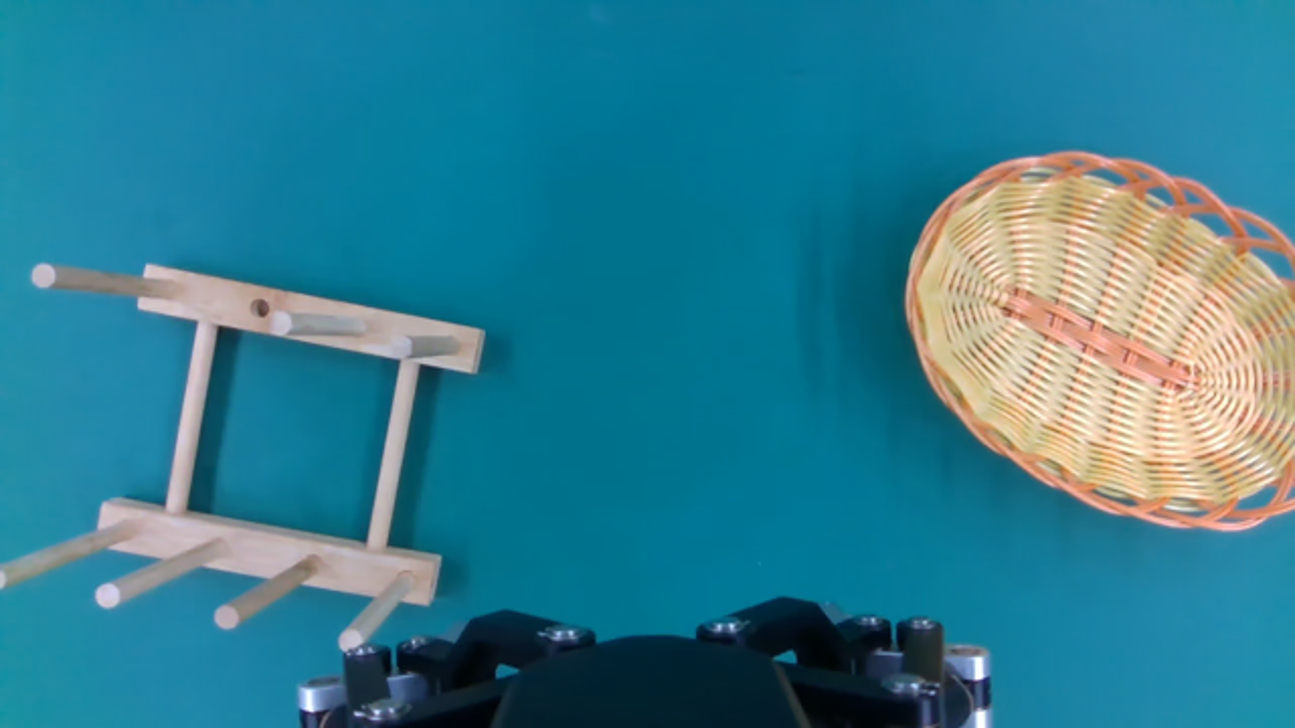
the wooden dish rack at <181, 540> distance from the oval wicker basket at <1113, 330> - 18.0 in
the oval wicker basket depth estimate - 17.5 in
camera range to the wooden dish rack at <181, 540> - 17.0 in
